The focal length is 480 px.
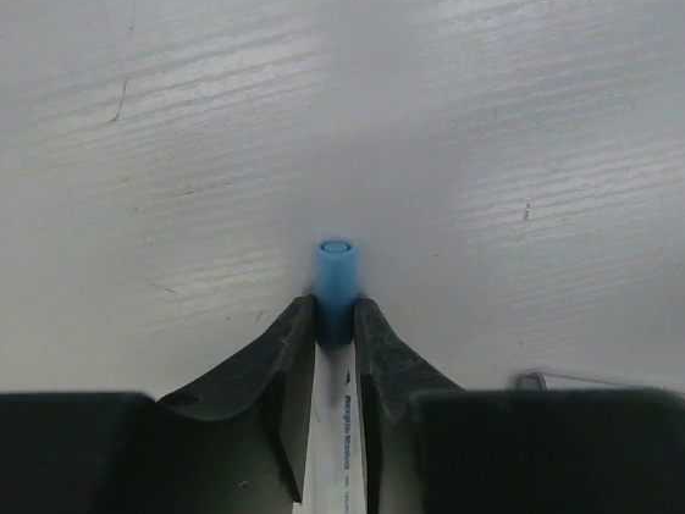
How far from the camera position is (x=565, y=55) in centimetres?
11.7

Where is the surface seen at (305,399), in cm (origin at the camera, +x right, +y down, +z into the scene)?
(-0.9, 3.5, 11.6)

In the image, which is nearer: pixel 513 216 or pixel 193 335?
pixel 513 216

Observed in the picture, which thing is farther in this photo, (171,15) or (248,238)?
(248,238)

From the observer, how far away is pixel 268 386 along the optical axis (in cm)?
7.9

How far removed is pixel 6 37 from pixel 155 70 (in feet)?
0.13

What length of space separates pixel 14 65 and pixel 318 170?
8.4 cm

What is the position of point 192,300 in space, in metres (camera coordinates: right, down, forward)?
(-0.047, 0.014, 0.151)

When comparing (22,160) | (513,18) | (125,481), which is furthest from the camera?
(22,160)

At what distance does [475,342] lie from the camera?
151 mm

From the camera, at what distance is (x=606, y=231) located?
0.14 metres

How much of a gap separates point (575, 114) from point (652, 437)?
111 millimetres

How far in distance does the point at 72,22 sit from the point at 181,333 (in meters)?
0.09

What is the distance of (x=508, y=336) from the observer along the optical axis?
0.15 m

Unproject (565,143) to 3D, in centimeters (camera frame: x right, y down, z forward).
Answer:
(6.0, -3.0, 12.6)

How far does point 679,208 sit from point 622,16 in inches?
2.17

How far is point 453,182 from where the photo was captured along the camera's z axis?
0.13m

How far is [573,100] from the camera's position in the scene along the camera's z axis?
0.398ft

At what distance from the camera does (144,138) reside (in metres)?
0.13

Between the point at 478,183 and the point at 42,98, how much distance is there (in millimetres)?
121

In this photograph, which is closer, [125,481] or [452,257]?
[125,481]

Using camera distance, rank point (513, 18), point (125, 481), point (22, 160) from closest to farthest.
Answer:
point (125, 481), point (513, 18), point (22, 160)

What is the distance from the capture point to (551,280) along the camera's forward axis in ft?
0.46
